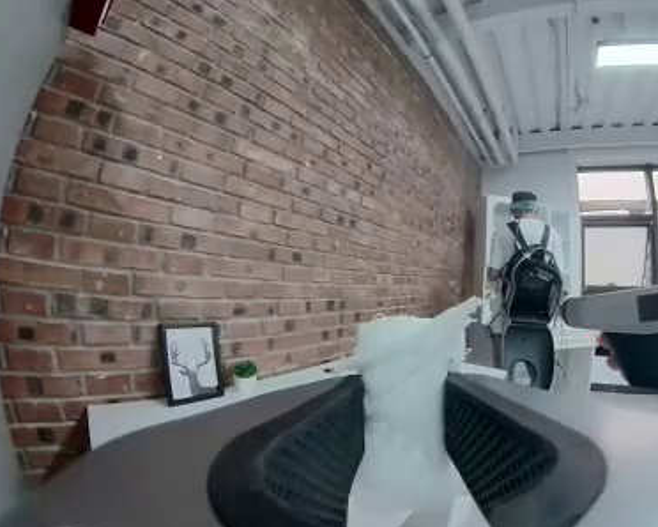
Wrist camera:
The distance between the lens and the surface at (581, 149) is 6 ft.
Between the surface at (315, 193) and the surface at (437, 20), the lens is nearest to the surface at (315, 193).
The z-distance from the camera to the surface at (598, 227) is 6 ft.
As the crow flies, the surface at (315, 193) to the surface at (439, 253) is 4 ft.
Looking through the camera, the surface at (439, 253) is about 6 ft away.
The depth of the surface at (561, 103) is 6 ft.
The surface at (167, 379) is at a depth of 2 ft.
